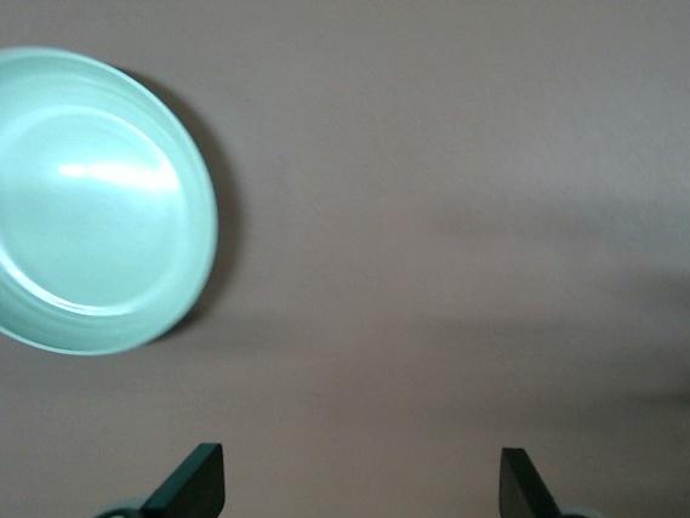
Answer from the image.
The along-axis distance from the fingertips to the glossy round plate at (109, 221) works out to 17.6 centimetres.
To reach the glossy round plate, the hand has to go left.
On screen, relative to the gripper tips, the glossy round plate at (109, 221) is higher.
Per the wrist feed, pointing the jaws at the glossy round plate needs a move up.
